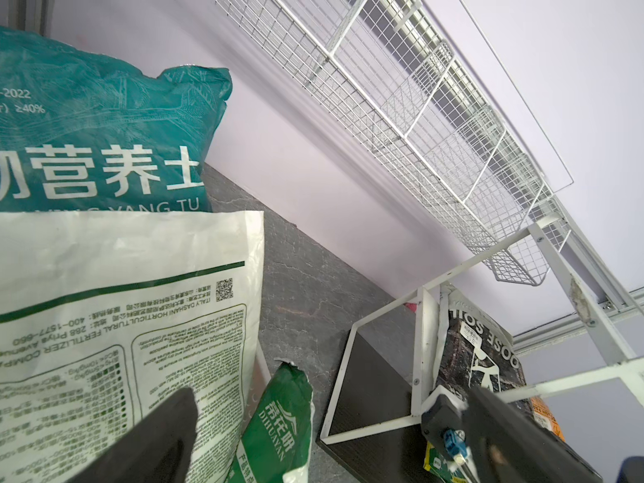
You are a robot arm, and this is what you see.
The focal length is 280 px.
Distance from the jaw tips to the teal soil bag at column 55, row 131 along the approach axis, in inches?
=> About 4.2 in, forward only.
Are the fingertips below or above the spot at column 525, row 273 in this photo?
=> The fingertips appear below the spot at column 525, row 273 in the photo.
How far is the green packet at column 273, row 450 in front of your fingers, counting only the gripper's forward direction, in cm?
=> 6.1 cm along the approach axis.
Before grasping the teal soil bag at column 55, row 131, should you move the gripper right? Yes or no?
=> No
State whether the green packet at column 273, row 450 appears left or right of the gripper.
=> left
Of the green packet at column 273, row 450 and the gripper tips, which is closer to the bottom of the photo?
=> The green packet at column 273, row 450 is closer to the bottom edge than the gripper tips.
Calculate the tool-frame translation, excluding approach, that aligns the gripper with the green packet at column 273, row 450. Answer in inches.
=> It's 1.6 in to the left and 5.5 in down in the gripper's frame.
